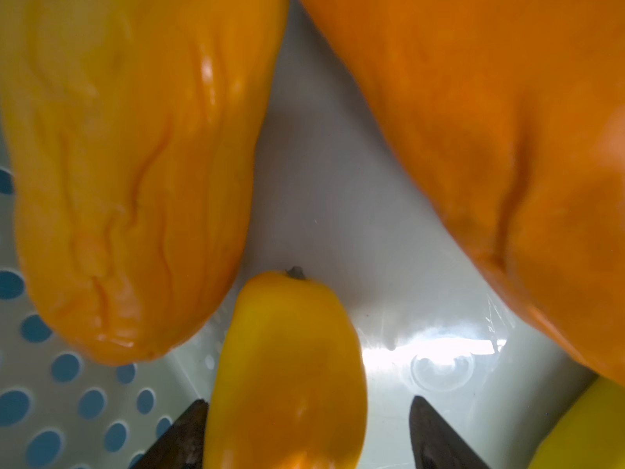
What's the camera's distance to the point at (x=306, y=217)?
1: 9.8 centimeters
2: 15.5 centimeters
1
please estimate depth for the point at (x=388, y=350)
1: 2.3 centimeters
2: 1.1 centimeters
3: 10.8 centimeters
4: 5.0 centimeters
3
Which sits in front relative to the camera, the point at (x=434, y=452) or the point at (x=310, y=264)?
1: the point at (x=310, y=264)
2: the point at (x=434, y=452)
2
What's the range from the camera to the point at (x=48, y=413)?
1: 2.3 centimeters
2: 7.5 centimeters
3: 13.5 centimeters
4: 4.2 centimeters
2
Could you work out the distance between the point at (x=434, y=452) and the point at (x=551, y=416)?
1: 0.9 centimeters
2: 7.9 centimeters
3: 3.8 centimeters
4: 1.8 centimeters
2
Along the viewing direction, how far away is the point at (x=21, y=144)?
1: 3.3 centimeters
2: 5.1 centimeters
2
depth of the point at (x=551, y=416)
1: 5.3 centimeters
2: 10.7 centimeters
2
dist the point at (x=306, y=217) to the point at (x=310, y=264)?
1.8 centimeters
